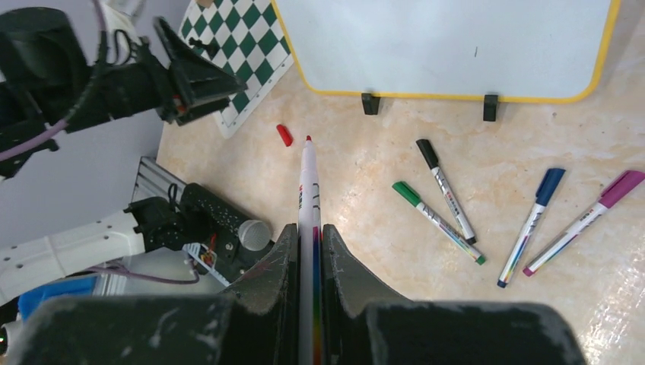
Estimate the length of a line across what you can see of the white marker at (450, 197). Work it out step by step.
Real size ≈ 14.0 cm
Endpoints: (421, 139), (474, 243)
Size in pixels = √((474 − 421)² + (243 − 139)²) = 117 px
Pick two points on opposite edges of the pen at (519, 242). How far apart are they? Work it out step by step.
Real size ≈ 14.0 cm
Endpoints: (498, 285), (557, 168)
Size in pixels = √((557 − 498)² + (285 − 168)²) = 131 px
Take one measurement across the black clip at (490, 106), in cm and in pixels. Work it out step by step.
Real size ≈ 2.9 cm
Endpoints: (489, 121), (491, 95)
Size in pixels = √((491 − 489)² + (121 − 95)²) = 26 px
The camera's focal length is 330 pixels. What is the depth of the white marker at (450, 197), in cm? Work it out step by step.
Depth = focal length × real size / size in pixels = 330 × 14.0 / 117 = 39.5 cm
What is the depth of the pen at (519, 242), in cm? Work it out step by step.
Depth = focal length × real size / size in pixels = 330 × 14.0 / 131 = 35.3 cm
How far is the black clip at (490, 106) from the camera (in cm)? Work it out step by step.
Depth = focal length × real size / size in pixels = 330 × 2.9 / 26 = 36.8 cm
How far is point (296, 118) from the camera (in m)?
0.543
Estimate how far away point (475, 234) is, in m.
0.386
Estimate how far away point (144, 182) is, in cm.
81.0
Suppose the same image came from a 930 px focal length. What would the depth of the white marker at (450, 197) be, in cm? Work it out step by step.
Depth = focal length × real size / size in pixels = 930 × 14.0 / 117 = 111.3 cm
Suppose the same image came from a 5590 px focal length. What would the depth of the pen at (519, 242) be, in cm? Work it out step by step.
Depth = focal length × real size / size in pixels = 5590 × 14.0 / 131 = 597.4 cm
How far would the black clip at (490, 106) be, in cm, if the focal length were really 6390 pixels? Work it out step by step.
Depth = focal length × real size / size in pixels = 6390 × 2.9 / 26 = 712.7 cm
